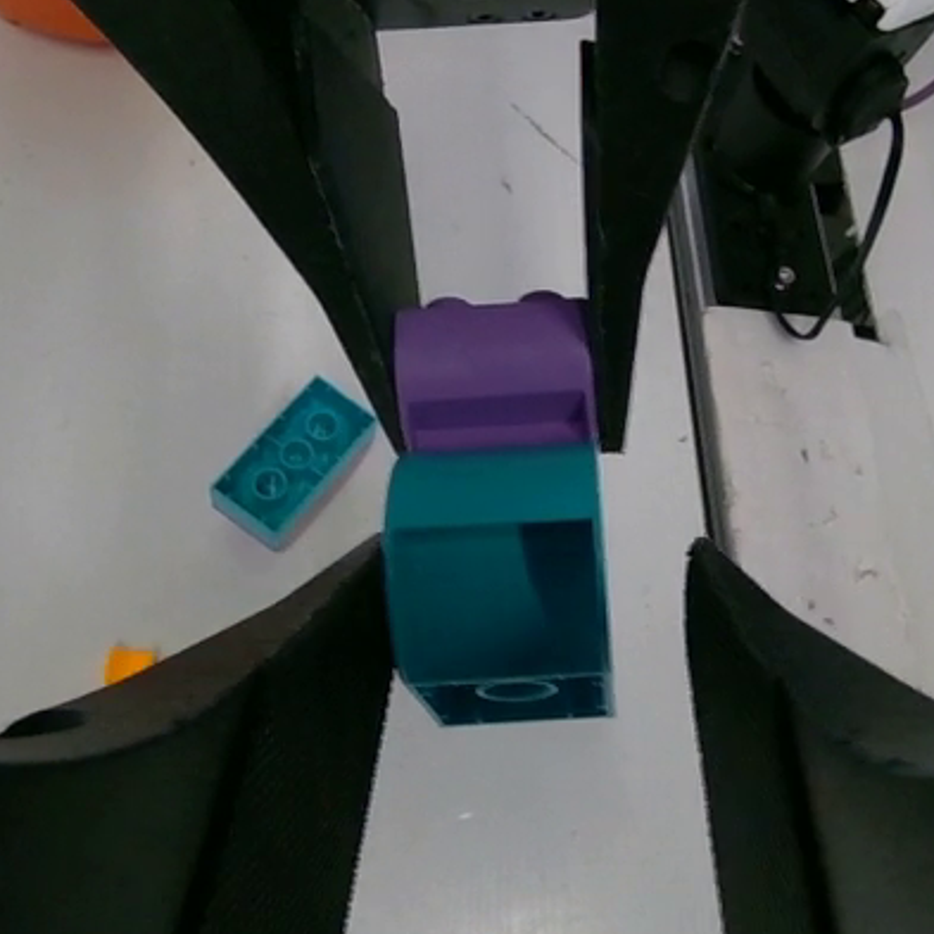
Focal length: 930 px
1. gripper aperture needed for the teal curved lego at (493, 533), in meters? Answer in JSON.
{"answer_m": 0.031}
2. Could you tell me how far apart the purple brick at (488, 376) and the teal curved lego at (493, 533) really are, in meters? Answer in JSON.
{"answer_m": 0.029}
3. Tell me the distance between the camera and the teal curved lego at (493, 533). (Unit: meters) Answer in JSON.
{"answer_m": 0.133}
